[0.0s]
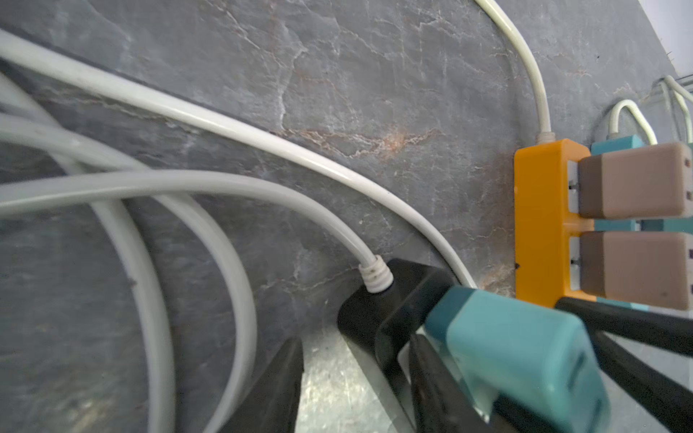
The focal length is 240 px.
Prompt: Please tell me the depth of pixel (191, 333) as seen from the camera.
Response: Approximately 3.5in

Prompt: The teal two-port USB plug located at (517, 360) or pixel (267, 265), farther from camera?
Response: Pixel (267, 265)

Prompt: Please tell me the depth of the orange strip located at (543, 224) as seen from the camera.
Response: Approximately 6.7in

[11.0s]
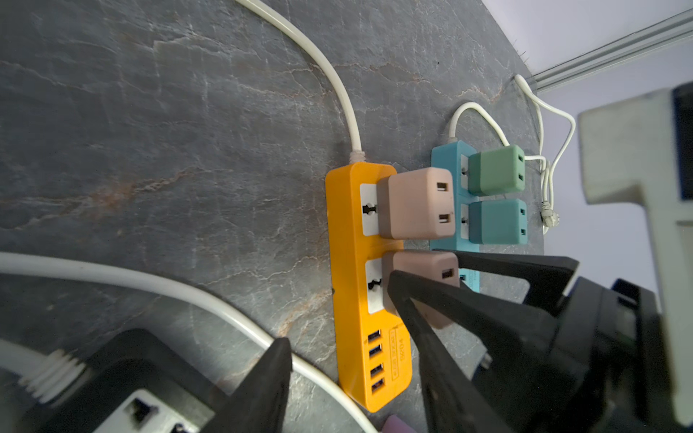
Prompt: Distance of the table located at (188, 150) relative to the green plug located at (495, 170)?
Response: Approximately 10.1in

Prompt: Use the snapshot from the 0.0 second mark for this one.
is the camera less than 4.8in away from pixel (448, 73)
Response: No

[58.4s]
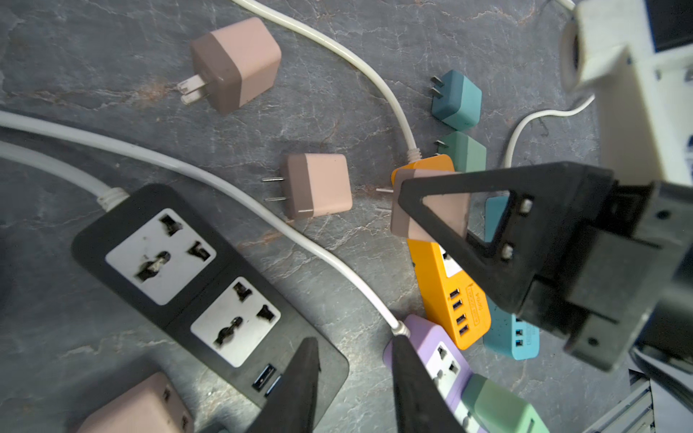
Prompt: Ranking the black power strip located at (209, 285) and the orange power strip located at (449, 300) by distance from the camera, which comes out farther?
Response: The orange power strip

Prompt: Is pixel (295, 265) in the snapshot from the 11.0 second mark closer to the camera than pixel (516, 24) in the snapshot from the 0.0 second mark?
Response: Yes

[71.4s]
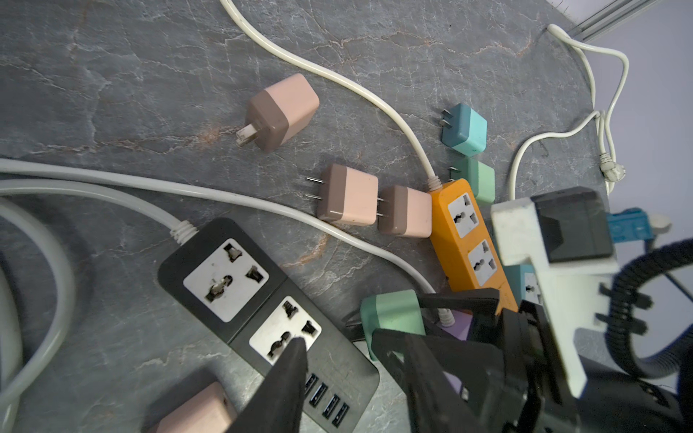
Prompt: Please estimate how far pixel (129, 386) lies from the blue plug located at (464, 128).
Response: Approximately 13.2in

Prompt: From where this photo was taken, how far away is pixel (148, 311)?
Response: Approximately 5.9in

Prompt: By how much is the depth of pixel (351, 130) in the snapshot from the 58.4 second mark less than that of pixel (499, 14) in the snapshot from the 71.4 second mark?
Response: 6.6in

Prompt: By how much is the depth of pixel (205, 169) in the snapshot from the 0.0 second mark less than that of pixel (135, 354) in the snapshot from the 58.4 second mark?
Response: 1.8in

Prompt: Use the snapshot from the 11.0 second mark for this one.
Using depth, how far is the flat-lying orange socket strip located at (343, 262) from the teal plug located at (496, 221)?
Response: Approximately 6.4in

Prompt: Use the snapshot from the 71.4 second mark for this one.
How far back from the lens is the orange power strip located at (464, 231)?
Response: Approximately 9.4in

